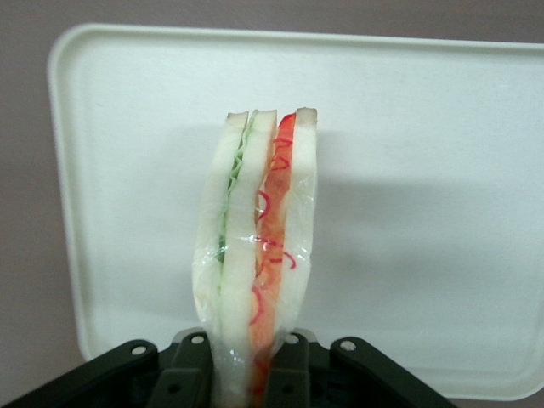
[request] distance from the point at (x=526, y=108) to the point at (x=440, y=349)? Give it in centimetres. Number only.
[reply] 19.2
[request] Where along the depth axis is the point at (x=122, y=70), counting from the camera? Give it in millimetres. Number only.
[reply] 221
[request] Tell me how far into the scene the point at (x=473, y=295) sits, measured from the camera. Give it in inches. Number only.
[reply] 10.0
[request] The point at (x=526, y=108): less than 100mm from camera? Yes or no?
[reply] no
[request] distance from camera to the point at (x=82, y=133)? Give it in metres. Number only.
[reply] 0.231
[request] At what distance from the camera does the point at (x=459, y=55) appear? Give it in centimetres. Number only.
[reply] 21.3
